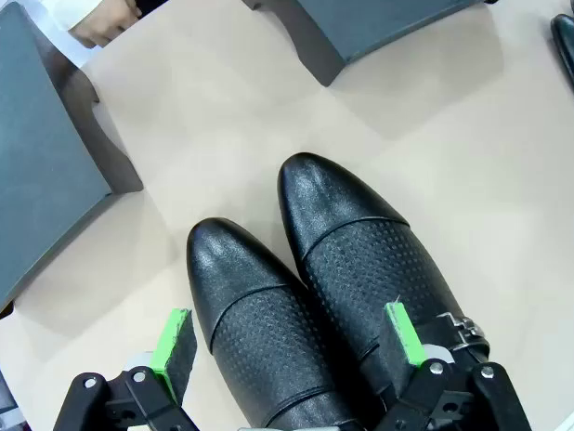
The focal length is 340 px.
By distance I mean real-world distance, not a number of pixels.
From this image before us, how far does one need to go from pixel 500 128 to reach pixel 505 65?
0.244 ft

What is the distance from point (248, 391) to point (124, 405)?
119 millimetres

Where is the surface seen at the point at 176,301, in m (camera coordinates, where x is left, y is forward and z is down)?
(0.090, 0.258, 0.069)

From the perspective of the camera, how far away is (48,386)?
0.259 meters

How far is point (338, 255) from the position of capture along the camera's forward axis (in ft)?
0.671

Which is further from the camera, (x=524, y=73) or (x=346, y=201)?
(x=524, y=73)

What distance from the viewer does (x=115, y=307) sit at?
0.862 ft

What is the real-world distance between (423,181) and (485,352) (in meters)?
0.141

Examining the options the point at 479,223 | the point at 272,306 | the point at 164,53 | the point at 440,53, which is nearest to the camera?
the point at 272,306

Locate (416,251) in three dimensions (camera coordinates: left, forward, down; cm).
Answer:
(-8.2, 20.3, 2.3)

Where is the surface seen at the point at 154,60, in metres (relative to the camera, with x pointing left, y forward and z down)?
(0.132, 0.295, -0.155)

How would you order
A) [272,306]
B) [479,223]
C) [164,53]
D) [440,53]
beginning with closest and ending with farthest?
1. [272,306]
2. [479,223]
3. [440,53]
4. [164,53]

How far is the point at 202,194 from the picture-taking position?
0.268 meters

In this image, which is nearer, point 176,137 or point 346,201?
point 346,201

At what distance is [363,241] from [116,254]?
209 mm

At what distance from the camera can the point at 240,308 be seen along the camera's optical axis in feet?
0.680

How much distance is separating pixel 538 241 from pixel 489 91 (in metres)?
0.140

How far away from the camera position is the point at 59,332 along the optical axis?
0.266m

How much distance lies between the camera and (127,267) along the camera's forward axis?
0.874 feet

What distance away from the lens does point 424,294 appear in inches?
7.06

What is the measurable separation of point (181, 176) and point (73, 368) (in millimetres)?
219

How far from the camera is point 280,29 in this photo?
28.4cm

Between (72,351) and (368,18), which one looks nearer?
(368,18)
